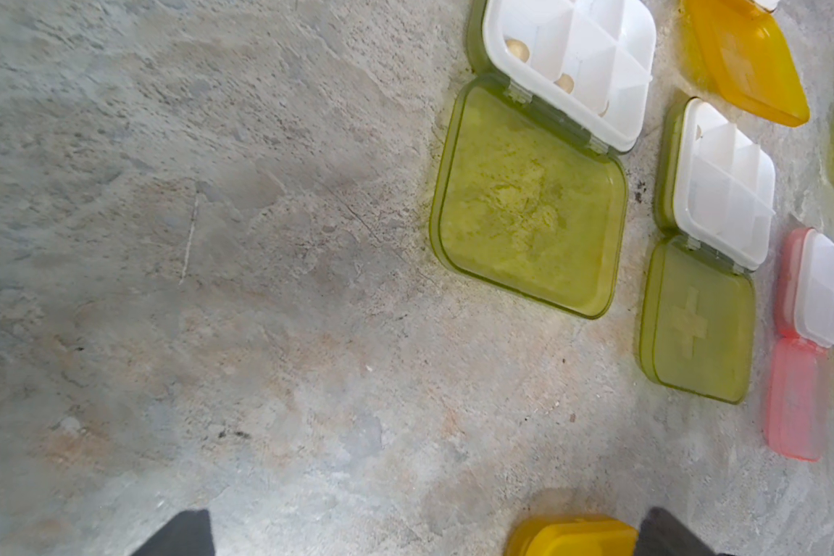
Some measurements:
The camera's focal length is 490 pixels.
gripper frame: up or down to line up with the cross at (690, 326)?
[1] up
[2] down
2
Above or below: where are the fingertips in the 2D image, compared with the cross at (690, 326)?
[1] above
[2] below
2
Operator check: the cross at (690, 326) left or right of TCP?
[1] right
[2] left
1
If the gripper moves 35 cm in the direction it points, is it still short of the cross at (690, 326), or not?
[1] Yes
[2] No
2
